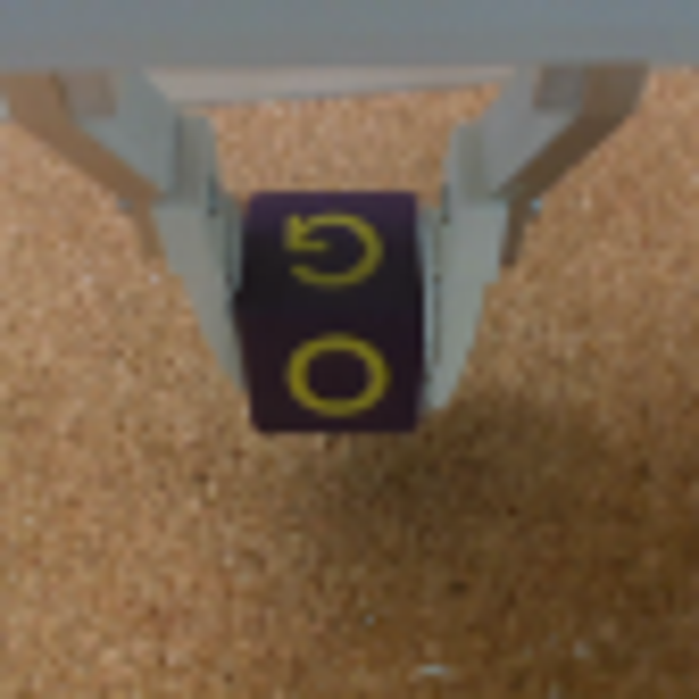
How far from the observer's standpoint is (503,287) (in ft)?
0.828

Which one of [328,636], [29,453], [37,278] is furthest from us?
[37,278]

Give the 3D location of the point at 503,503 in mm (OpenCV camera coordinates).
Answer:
(35, 37, 211)

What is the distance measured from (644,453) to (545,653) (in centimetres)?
5.6

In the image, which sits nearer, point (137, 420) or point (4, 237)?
point (137, 420)

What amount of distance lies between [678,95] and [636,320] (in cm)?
9.8

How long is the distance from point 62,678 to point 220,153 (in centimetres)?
18.0

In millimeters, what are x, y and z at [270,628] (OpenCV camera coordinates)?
(-20, 63, 198)

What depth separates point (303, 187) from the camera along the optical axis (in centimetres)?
29.0

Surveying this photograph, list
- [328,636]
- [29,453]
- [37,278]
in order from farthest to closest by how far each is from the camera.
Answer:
[37,278]
[29,453]
[328,636]

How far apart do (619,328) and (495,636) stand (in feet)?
0.303

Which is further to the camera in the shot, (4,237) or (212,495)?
(4,237)

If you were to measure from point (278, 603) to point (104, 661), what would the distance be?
4.1 centimetres

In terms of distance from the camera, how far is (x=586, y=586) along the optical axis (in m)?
0.195

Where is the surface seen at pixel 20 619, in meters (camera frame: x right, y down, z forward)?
(-0.079, 0.063, 0.208)

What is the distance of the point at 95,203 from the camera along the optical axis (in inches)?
11.73

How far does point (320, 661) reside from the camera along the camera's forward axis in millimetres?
192

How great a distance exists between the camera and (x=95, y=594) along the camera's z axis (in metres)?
0.209

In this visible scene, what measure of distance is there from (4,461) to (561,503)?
14.6 cm

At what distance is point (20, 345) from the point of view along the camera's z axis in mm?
263

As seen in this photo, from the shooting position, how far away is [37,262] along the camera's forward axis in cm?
28.4

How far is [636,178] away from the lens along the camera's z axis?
27.1 cm

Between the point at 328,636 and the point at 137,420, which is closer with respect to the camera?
the point at 328,636
